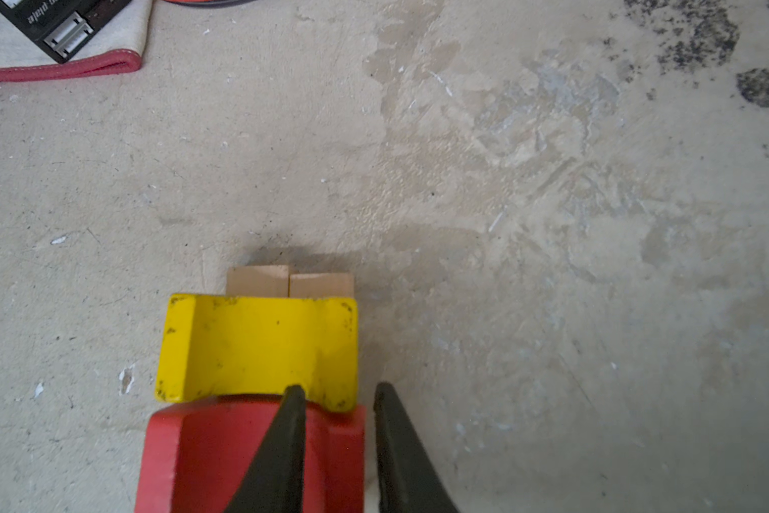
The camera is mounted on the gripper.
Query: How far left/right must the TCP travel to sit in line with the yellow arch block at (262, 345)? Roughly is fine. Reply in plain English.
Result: Estimate: 21 mm to the left.
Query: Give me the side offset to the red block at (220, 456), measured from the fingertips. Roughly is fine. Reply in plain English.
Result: It's 33 mm to the left.
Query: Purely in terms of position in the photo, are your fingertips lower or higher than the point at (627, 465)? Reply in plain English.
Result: In the photo, the fingertips appear higher than the point at (627, 465).
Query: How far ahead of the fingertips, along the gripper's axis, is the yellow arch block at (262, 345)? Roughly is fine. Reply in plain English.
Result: I'd say 14 mm.
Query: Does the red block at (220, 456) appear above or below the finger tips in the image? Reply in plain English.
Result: In the image, the red block at (220, 456) is below the finger tips.
